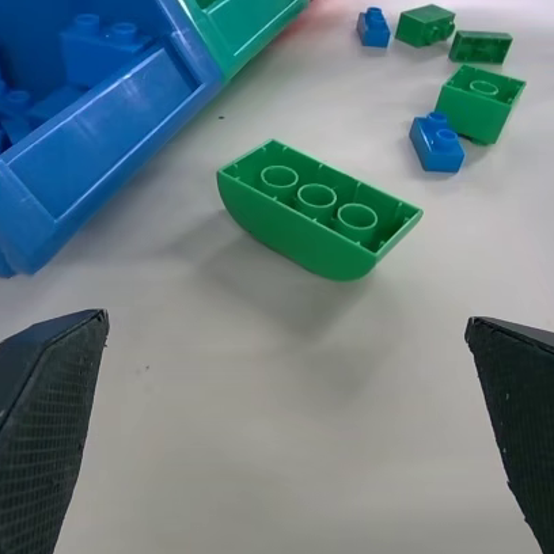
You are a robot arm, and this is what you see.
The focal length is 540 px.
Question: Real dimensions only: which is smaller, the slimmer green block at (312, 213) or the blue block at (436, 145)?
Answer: blue block

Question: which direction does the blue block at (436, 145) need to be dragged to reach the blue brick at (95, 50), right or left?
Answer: left

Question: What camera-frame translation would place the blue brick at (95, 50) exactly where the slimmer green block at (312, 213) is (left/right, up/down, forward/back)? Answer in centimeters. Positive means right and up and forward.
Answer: [7.9, -6.6, -2.4]

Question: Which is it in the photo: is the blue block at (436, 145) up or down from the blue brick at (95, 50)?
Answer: down

